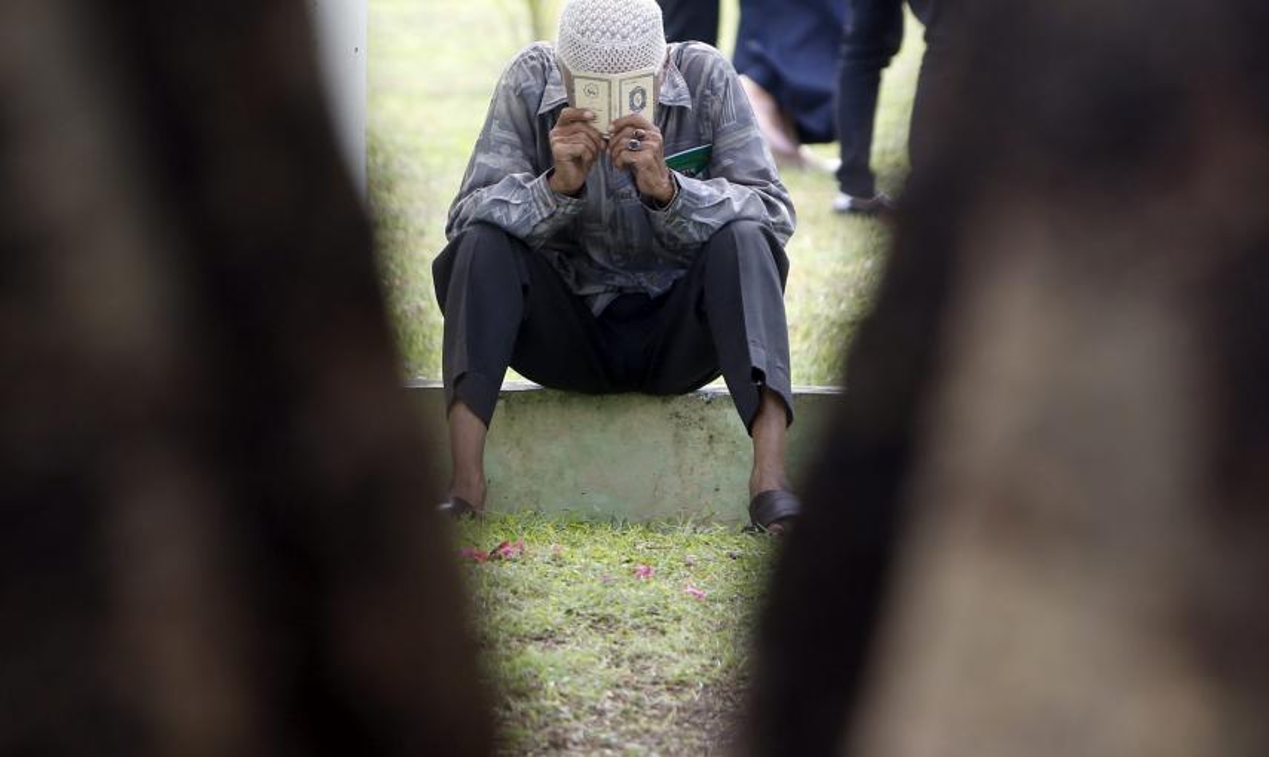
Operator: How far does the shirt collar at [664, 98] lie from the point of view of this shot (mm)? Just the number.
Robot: 4373
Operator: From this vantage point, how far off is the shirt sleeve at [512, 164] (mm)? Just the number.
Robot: 4354
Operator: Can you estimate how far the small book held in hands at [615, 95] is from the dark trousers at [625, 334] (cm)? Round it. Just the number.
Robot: 44
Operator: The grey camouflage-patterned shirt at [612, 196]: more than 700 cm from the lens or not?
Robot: nope
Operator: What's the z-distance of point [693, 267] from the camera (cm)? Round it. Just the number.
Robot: 432
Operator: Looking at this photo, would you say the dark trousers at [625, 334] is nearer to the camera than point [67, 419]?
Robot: nope
